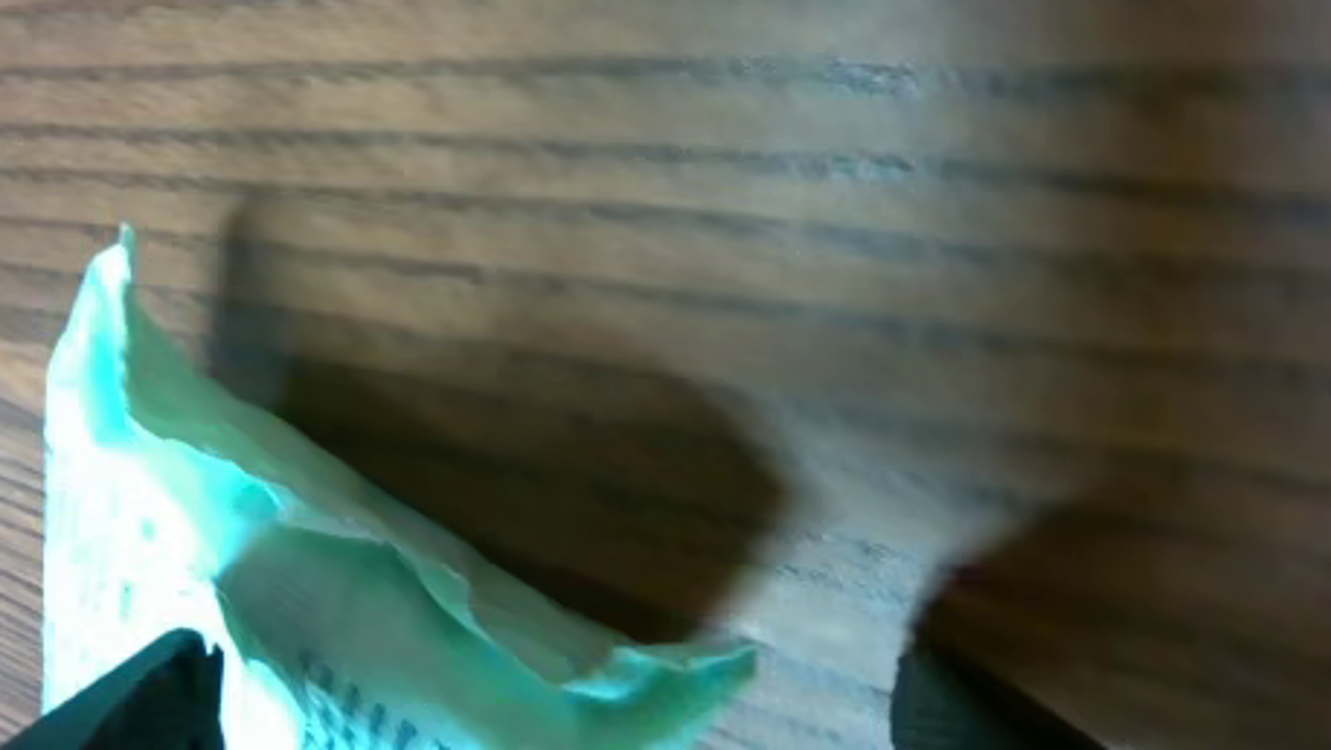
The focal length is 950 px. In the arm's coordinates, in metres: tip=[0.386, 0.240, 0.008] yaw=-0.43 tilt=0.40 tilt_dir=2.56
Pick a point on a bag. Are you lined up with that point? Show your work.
Bag: at (457, 731)
Going straight down, the gripper lands at: (579, 685)
Error right in the picture ≈ -0.007 m
Error up in the picture ≈ 0.002 m
Picture right, in the arm's axes = (cos(yaw), sin(yaw)) = (cos(-0.43), sin(-0.43)) = (0.909, -0.417)
Picture up, in the arm's axes = (-sin(yaw), cos(yaw)) = (0.417, 0.909)
Move = error right × picture right + error up × picture up = -0.007 × (0.909, -0.417) + 0.002 × (0.417, 0.909) = (-0.006, 0.005) m
Target = tip + move = (0.386, 0.240) + (-0.006, 0.005) = (0.380, 0.245) m
Distance to move = √((-0.006)² + 0.005²) = 0.008 m
Lined up (within 0.02 m)? 0.008 < 0.02, so yes
